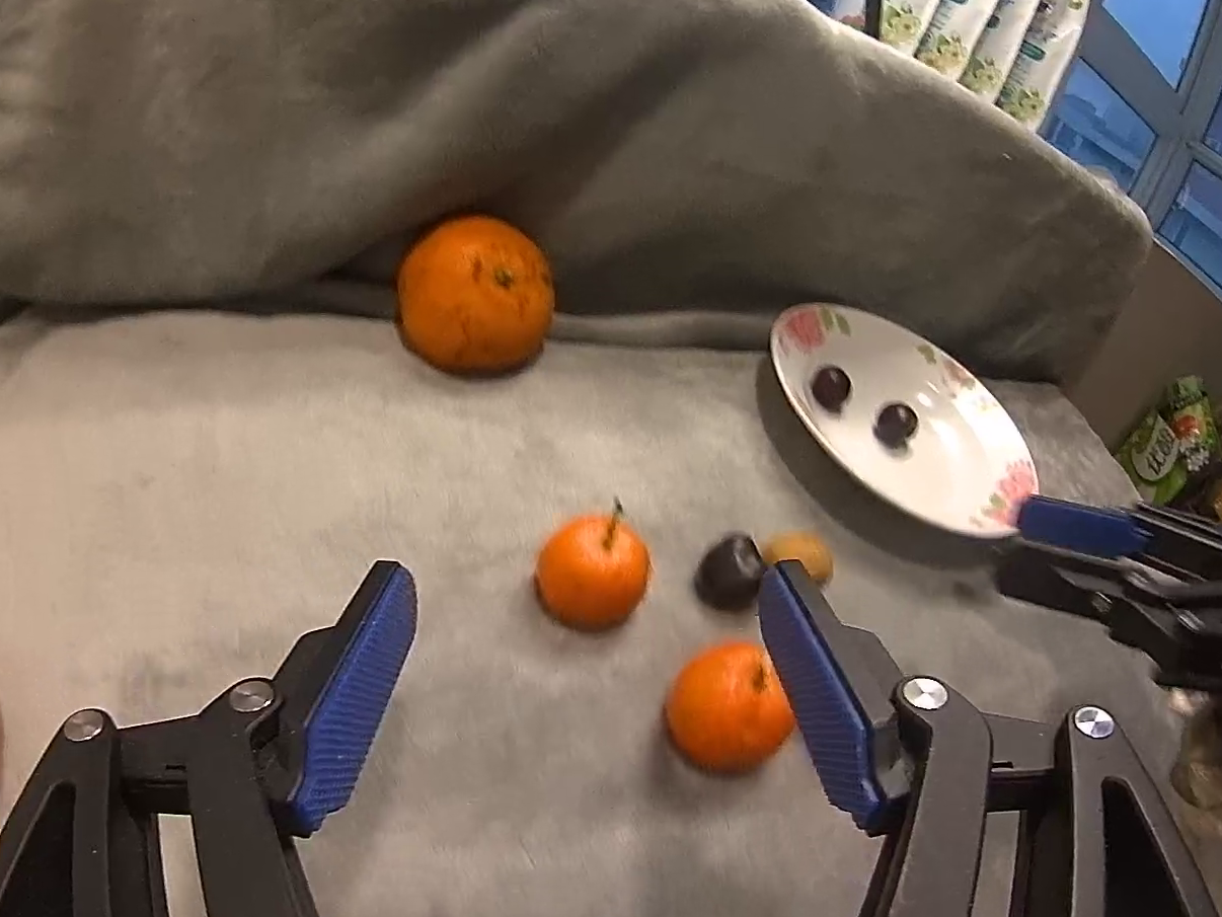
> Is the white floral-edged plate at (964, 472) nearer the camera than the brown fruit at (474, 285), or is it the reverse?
That's the brown fruit.
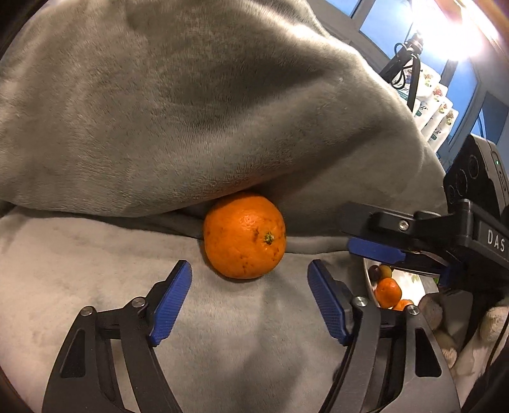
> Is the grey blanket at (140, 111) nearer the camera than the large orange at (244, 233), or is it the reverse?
That's the grey blanket.
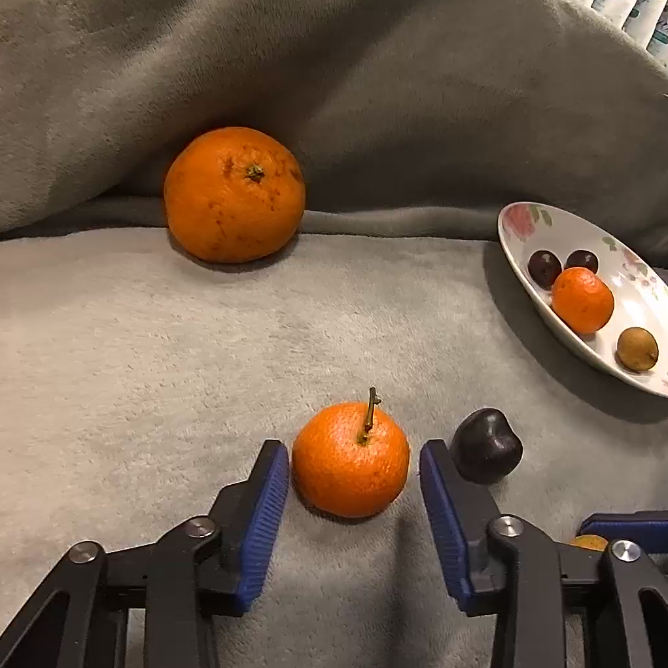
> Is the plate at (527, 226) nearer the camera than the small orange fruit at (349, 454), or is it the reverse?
That's the small orange fruit.
